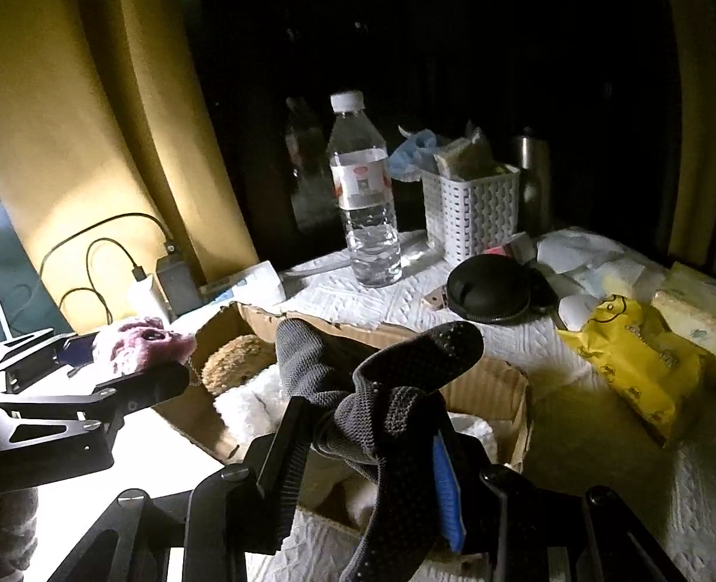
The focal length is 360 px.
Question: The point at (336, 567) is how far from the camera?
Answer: It's about 17.9 centimetres away.

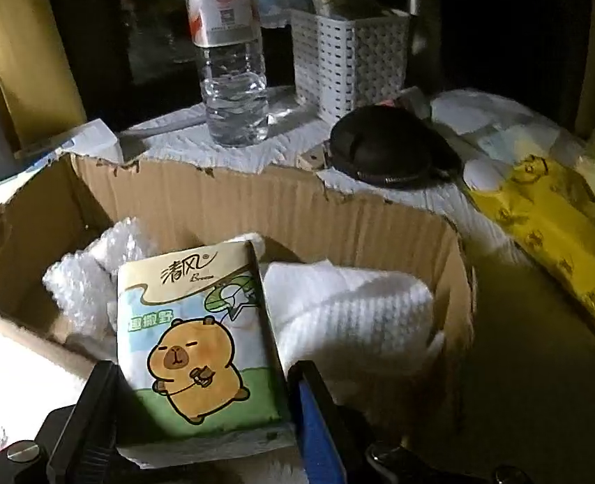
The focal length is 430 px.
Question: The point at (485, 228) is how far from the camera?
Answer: It's about 31.8 centimetres away.

